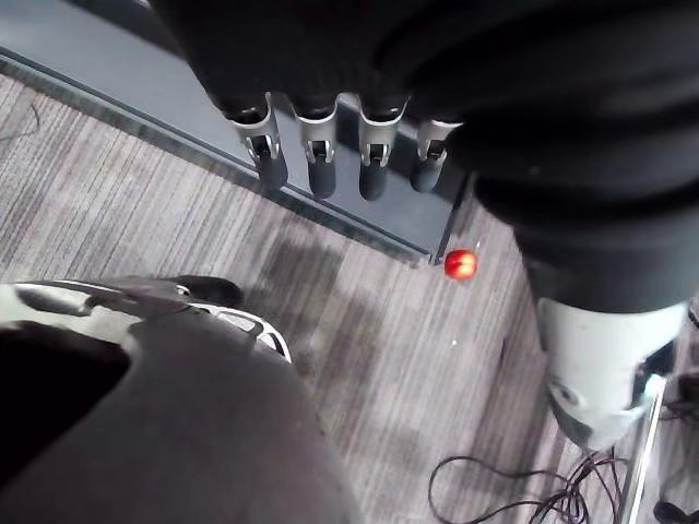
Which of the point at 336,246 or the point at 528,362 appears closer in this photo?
the point at 336,246

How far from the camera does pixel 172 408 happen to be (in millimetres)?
113

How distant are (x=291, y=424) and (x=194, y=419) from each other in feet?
0.166

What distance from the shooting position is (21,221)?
1.647 feet

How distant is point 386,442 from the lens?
64.3 centimetres

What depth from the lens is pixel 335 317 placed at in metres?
0.625

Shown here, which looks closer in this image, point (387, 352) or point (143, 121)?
point (143, 121)

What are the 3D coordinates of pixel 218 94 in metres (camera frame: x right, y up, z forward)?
(-0.038, 0.047, 0.089)

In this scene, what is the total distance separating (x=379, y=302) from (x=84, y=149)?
552mm

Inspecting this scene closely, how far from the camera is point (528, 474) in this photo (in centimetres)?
72.7

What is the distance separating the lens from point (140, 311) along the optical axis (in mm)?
165

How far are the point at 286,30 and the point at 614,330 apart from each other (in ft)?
0.314

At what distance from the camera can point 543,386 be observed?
744 millimetres

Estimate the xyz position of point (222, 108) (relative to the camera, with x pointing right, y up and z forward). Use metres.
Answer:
(-0.044, 0.052, 0.107)

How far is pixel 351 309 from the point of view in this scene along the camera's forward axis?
24.94 inches

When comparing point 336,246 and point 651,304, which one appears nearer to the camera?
point 651,304

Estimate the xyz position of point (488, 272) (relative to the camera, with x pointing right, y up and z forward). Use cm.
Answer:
(27.5, -0.1, 71.2)

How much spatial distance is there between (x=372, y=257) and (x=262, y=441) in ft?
1.746

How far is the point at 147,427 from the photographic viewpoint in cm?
10.2

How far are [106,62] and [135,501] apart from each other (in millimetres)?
539

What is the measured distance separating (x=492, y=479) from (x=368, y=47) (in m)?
0.844

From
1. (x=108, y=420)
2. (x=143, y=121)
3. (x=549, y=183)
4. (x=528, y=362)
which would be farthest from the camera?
(x=528, y=362)

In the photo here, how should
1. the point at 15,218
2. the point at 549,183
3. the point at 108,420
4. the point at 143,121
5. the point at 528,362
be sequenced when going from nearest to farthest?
the point at 549,183 → the point at 108,420 → the point at 143,121 → the point at 15,218 → the point at 528,362
